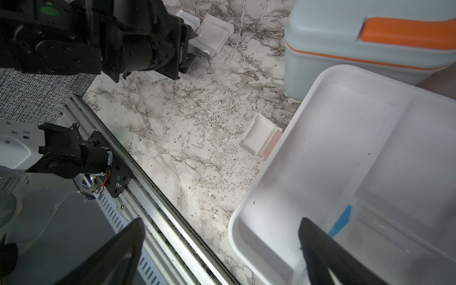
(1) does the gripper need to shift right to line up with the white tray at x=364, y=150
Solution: yes
